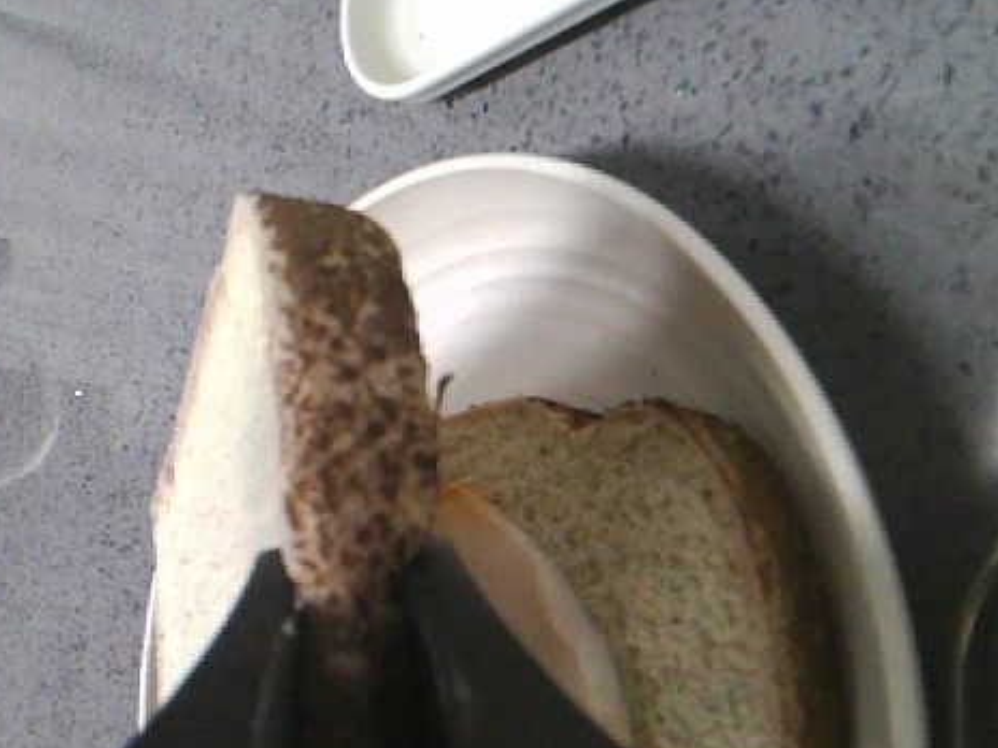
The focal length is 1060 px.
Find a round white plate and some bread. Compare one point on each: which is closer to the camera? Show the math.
Round white plate: at (562, 289), depth: about 20.5 cm
Bread: at (659, 510), depth: about 16.1 cm
Comparison: 16.1 < 20.5
Closer: bread
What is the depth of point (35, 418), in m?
0.440
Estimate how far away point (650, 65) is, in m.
0.209
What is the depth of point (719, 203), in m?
0.190
